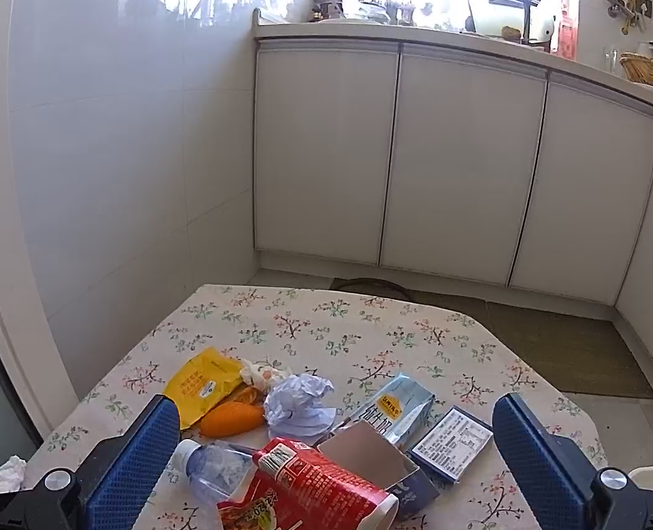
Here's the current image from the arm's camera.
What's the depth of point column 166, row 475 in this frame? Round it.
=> The camera is 30cm from point column 166, row 475.
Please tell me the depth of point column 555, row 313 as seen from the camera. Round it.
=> Close to 107cm.
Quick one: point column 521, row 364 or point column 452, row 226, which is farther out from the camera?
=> Point column 452, row 226 is farther.
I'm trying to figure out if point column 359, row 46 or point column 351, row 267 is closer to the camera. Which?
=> Point column 359, row 46.
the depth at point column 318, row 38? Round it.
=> It's 91cm away.
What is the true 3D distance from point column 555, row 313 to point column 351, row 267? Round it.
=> Close to 68cm.
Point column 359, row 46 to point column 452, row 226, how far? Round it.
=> It's about 55cm.
